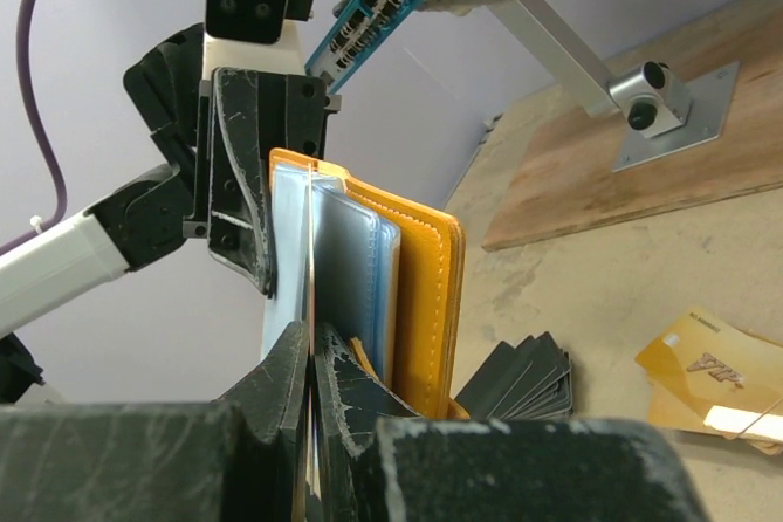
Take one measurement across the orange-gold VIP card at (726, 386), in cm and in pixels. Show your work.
Real size ≈ 6.0 cm
Opposite edges: (709, 426), (749, 336)
Size in the image = sqrt((749 - 709)^2 + (426 - 336)^2) = 98 px
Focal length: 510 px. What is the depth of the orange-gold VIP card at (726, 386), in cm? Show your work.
Depth = focal length * real size / size in the image = 510 * 6.0 / 98 = 31.2 cm
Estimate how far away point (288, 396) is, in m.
0.088
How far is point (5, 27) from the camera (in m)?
0.712
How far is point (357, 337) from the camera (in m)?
0.122
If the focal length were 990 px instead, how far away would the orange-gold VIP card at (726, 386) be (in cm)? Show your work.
Depth = focal length * real size / size in the image = 990 * 6.0 / 98 = 60.6 cm
